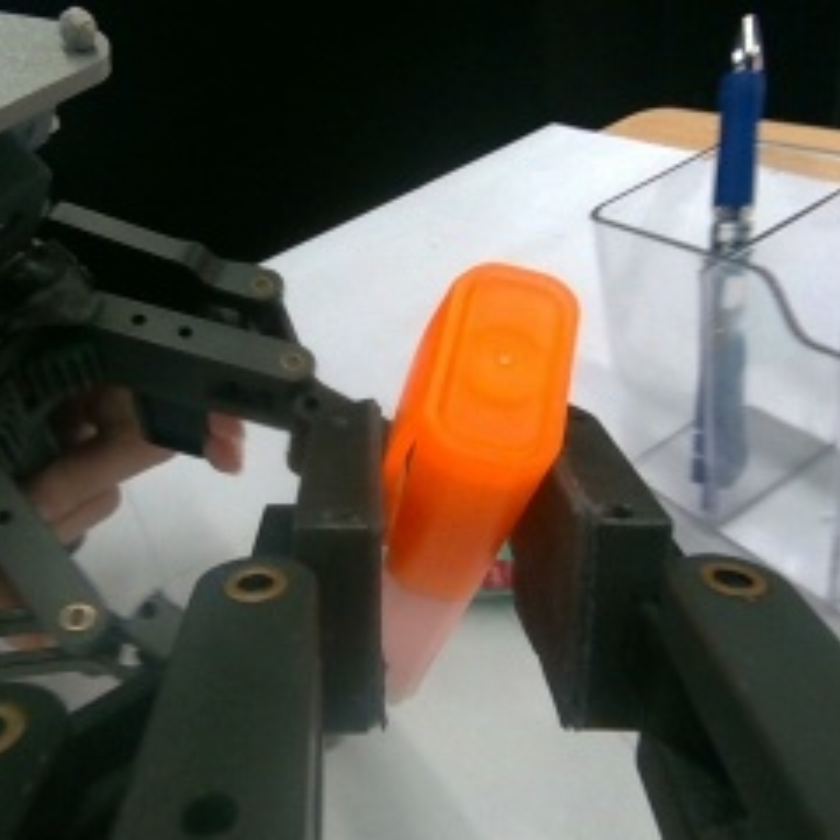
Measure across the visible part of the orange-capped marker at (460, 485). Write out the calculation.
Physical size ≈ 1.7 cm
Edges: (387, 461), (524, 506)
Size in pixels = √((524 - 387)² + (506 - 461)²) = 144 px
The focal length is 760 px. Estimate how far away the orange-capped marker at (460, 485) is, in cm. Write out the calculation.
Distance from the camera = focal length × physical size / size in pixels = 760 × 1.7 / 144 = 9.0 cm
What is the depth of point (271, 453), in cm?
34.3
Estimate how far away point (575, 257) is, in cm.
41.1
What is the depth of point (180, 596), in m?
0.287
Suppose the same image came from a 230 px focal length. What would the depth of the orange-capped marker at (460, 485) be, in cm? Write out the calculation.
Distance from the camera = focal length × physical size / size in pixels = 230 × 1.7 / 144 = 2.7 cm
